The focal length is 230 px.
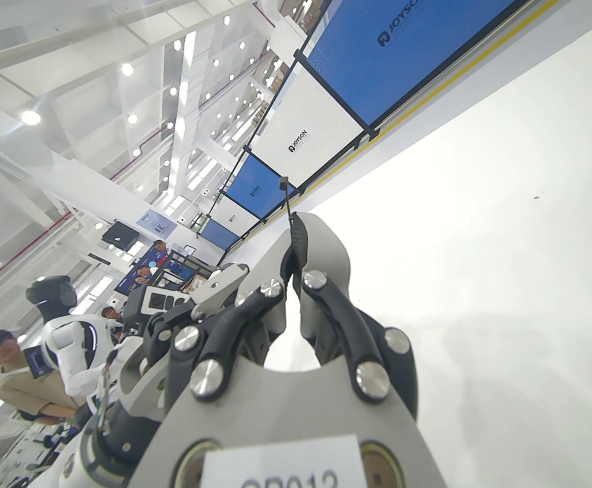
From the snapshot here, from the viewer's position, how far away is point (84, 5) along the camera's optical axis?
4001 mm

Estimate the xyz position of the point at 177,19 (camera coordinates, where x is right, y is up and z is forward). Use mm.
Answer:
(-2971, 5637, 5012)

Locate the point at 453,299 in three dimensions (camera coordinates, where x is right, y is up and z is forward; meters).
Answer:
(0.144, -0.049, 0.197)

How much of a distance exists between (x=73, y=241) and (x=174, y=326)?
9.138 m

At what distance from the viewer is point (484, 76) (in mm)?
1250

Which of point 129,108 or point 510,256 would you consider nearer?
point 510,256

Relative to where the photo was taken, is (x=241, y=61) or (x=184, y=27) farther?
(x=241, y=61)

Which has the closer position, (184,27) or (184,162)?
(184,27)

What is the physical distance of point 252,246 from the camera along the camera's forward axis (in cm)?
386.7

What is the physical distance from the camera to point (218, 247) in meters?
5.354

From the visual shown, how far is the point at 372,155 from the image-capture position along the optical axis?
1946mm

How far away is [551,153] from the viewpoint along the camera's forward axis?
0.626 ft

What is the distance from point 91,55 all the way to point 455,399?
23.743ft

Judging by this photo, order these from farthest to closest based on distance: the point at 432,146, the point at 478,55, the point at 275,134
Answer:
the point at 275,134 → the point at 478,55 → the point at 432,146

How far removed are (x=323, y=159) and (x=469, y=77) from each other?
158.4 cm

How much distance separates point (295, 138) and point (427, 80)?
4.712 feet

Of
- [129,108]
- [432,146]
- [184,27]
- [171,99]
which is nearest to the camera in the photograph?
[432,146]

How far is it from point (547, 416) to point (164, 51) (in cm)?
819.4

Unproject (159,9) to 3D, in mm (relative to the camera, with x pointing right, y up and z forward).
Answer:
(-3373, 5808, 4922)

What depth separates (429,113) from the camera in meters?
1.537

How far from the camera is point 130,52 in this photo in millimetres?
4526

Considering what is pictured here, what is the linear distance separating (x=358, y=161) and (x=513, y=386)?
7.427 feet

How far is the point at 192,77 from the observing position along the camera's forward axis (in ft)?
19.960
